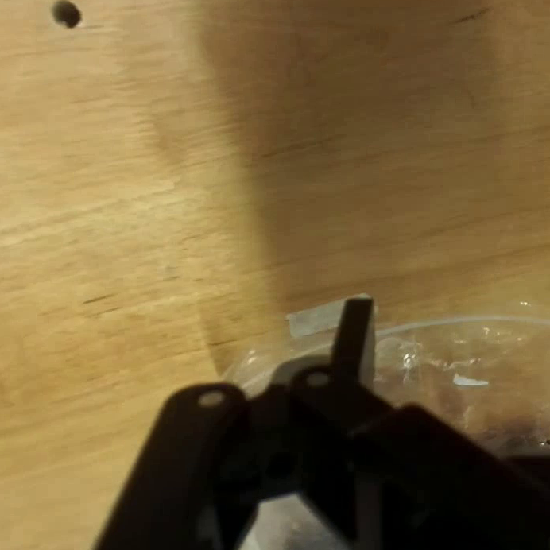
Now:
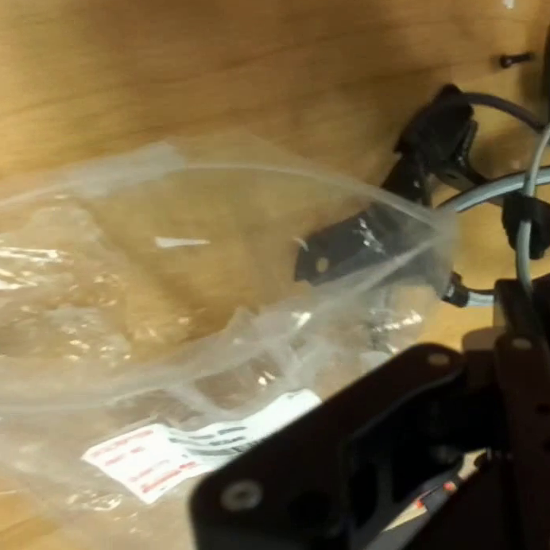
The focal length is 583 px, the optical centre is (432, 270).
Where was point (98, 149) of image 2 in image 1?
[316, 300]
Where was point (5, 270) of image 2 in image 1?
hidden
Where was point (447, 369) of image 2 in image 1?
on the gripper
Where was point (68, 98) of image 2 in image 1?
[302, 261]
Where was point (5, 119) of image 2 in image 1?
[256, 275]
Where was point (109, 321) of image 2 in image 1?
hidden
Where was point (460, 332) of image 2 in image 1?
out of view
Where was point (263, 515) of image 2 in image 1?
on the gripper
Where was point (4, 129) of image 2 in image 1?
[253, 283]
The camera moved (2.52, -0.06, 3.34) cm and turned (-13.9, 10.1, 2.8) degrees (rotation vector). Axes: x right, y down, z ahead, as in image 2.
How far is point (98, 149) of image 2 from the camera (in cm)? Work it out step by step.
Match in image 1: (316, 300)
Lens distortion: small
With the camera's turn undone = (316, 300) rotated by (13.9, -10.1, -2.8) degrees = (199, 163)
Shift in x = 199 - 98 = 101 px
Pixels from centre = 199 - 432 = -233 px
Depth = (focal length · move right - pixels from centre · move ahead) / shift = (583 · 2.52 - (-233) · 3.34) / 101 = (1469.16 - (-778.22)) / 101 = 2247.38 / 101 = 22.3 cm
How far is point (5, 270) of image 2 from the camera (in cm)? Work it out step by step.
Match in image 1: hidden, so can't triangulate
Estimated depth ≈ 23.4 cm
